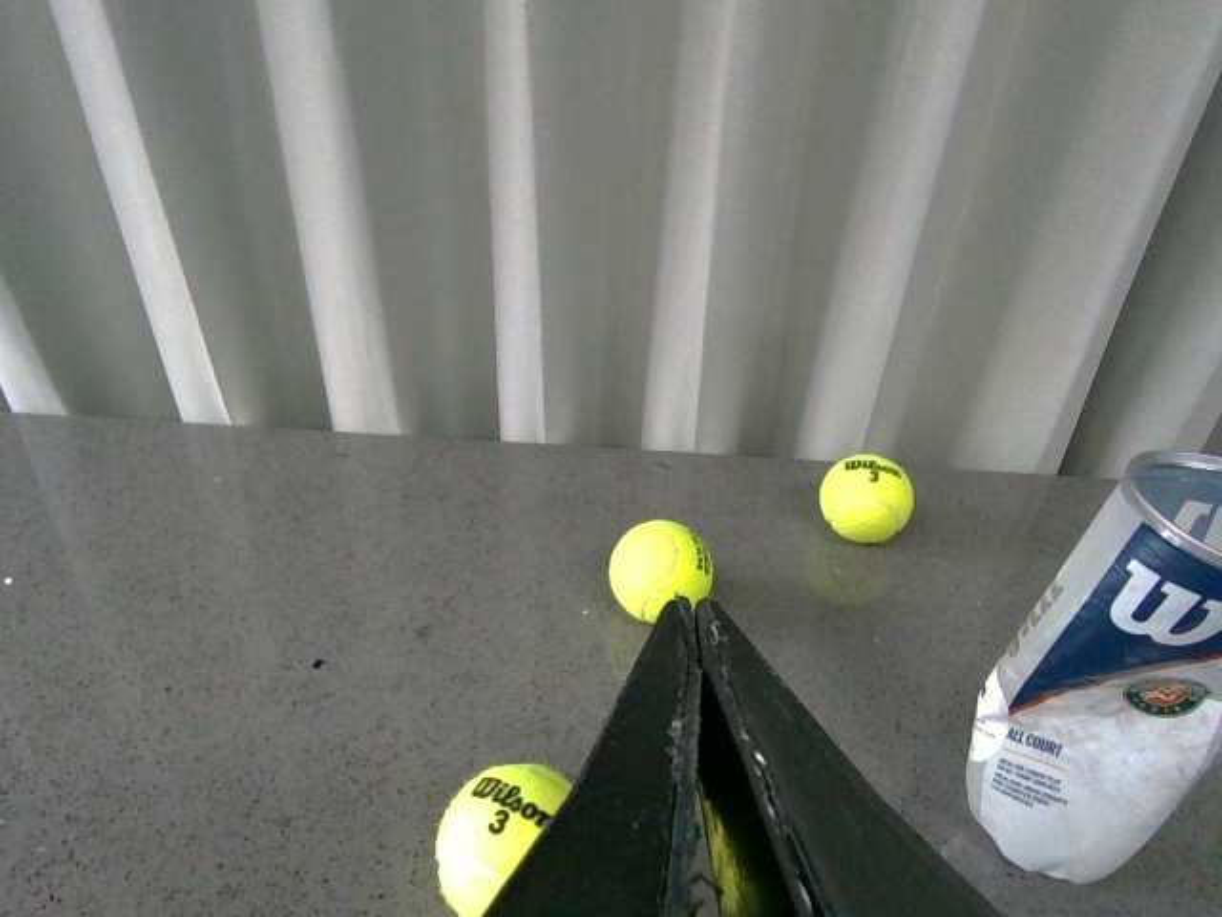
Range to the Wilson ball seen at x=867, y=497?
Roughly 56.8 centimeters
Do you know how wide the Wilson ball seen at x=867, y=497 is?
Roughly 6.9 centimeters
